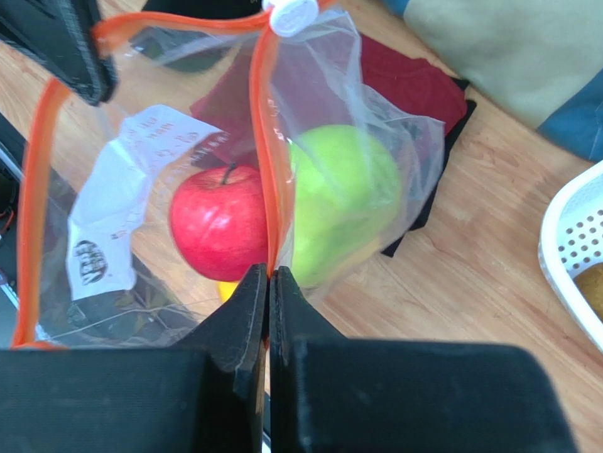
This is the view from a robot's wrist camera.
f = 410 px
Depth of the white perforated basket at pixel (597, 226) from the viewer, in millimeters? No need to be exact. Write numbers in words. Four hundred forty-one millimetres
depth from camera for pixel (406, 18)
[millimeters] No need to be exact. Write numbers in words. Four hundred eighty millimetres
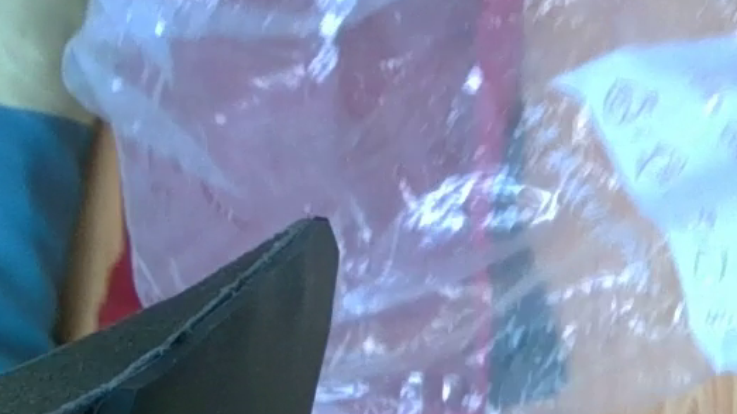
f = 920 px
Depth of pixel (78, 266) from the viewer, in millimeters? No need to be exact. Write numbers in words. Five hundred ninety-seven millimetres
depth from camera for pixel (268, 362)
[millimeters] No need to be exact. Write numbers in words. One hundred twenty millimetres
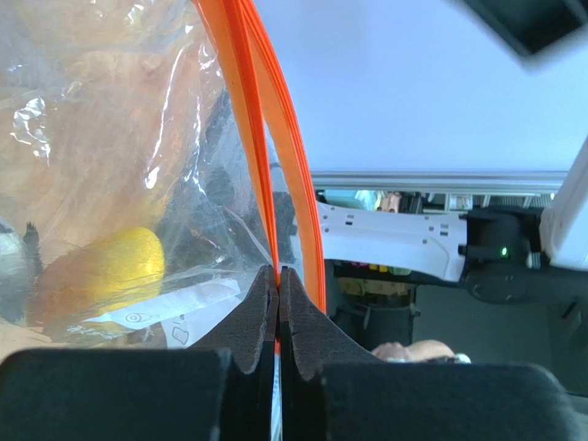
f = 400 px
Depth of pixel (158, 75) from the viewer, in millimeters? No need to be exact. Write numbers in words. One hundred eighty-seven millimetres
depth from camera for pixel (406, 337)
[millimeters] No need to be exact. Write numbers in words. Three thousand one hundred sixty-six millimetres
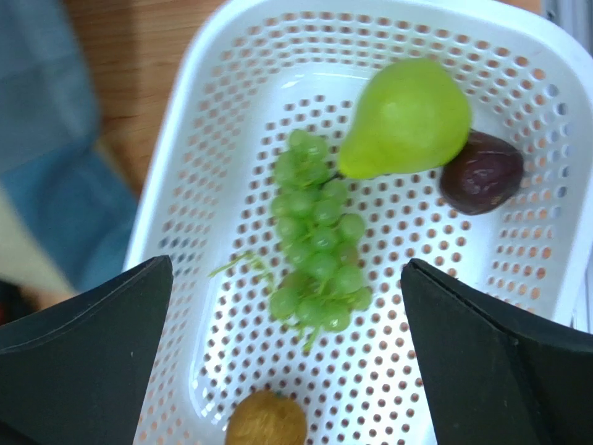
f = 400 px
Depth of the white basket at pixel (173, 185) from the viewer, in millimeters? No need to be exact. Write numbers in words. Two hundred forty-eight millimetres
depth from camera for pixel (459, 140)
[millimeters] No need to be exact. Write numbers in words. Two hundred thirty-seven millimetres
